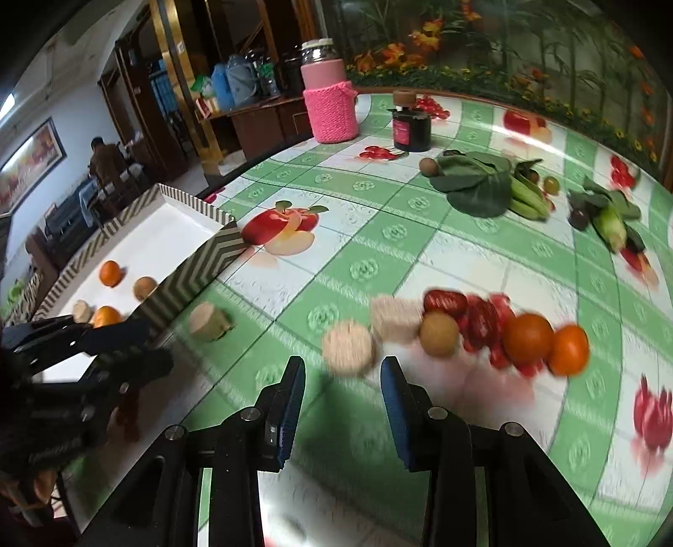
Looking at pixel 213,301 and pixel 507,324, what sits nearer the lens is pixel 507,324.
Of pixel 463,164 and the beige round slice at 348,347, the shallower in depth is the beige round slice at 348,347.
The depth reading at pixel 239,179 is 33.6 centimeters.
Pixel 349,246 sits 21.0 centimeters from the camera.
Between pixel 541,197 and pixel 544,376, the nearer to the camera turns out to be pixel 544,376.
